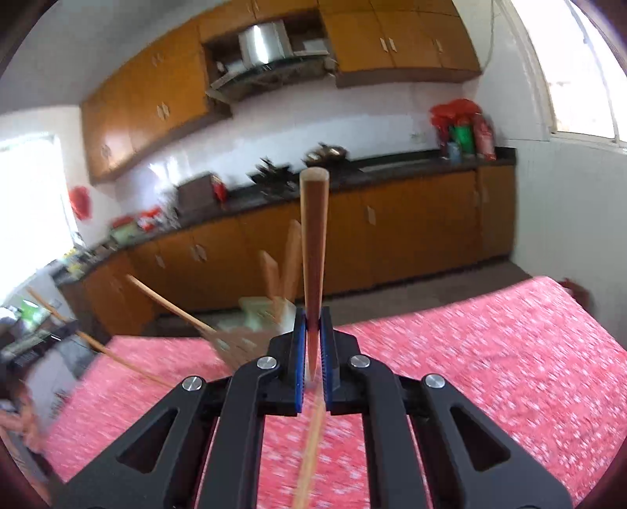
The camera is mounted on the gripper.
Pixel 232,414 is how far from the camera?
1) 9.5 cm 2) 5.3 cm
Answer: 2
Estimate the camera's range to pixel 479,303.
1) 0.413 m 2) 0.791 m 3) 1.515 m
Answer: 1
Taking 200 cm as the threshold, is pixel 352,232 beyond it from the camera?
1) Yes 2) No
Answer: 2
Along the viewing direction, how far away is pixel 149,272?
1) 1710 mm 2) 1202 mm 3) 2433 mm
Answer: 1
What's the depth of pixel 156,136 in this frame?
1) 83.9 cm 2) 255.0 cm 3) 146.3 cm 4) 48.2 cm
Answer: 3
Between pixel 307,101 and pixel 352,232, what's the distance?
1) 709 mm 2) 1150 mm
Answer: 2
